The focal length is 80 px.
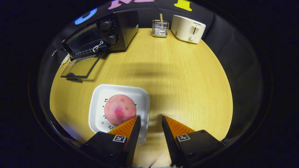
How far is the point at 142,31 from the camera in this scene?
33.4 centimetres

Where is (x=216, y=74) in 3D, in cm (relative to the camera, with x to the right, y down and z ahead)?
(23.7, -5.6, 20.4)

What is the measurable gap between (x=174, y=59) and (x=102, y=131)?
31.4cm

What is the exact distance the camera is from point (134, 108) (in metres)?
0.16

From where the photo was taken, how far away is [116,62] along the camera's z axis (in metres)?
0.22

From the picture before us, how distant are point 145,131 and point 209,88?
0.22 meters

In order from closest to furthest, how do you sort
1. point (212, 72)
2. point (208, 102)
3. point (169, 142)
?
point (169, 142) → point (208, 102) → point (212, 72)

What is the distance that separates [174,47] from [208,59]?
15.9cm

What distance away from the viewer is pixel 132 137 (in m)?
0.07

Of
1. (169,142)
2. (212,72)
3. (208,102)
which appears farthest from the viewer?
(212,72)

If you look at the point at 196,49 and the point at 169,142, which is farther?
the point at 196,49

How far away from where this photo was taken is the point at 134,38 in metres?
0.29

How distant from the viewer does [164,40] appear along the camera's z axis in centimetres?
27.3

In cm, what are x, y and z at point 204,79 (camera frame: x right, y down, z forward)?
(16.3, -2.7, 19.4)

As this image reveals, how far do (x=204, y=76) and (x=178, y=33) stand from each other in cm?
24.0

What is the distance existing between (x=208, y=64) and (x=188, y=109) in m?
0.21

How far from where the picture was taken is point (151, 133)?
14.5cm

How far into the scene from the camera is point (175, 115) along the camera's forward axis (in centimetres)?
16.1

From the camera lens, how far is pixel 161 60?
0.22 meters

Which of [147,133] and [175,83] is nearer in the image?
[147,133]

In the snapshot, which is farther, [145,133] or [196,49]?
[196,49]

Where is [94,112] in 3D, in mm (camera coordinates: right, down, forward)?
(-151, 78, 151)

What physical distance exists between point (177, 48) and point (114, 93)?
0.28m
